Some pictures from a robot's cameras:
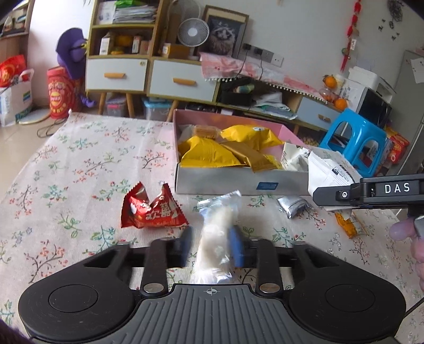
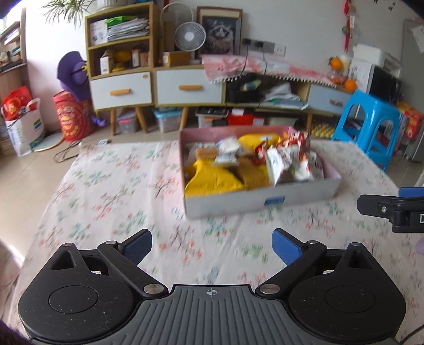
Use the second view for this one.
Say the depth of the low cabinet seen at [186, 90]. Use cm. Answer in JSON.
{"value_cm": 99.7}
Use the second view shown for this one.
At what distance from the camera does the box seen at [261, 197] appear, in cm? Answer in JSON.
{"value_cm": 26.3}
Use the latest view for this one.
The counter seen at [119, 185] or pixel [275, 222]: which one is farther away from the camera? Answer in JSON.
{"value": "counter seen at [119, 185]"}
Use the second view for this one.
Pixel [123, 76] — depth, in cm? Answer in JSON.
{"value_cm": 88.3}
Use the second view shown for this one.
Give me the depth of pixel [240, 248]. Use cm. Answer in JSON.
{"value_cm": 23.7}
